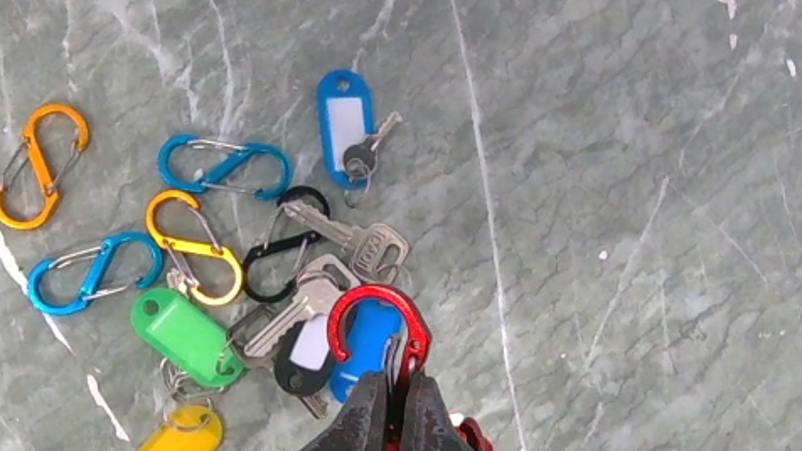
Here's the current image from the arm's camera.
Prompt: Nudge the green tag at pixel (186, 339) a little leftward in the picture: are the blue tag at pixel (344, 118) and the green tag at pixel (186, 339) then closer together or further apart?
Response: further apart

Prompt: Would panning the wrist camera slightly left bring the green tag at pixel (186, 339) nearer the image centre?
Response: yes

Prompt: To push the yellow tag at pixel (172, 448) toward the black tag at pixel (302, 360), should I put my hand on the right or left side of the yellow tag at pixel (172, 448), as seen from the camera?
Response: left

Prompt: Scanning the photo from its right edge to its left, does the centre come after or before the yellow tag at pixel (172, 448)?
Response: before

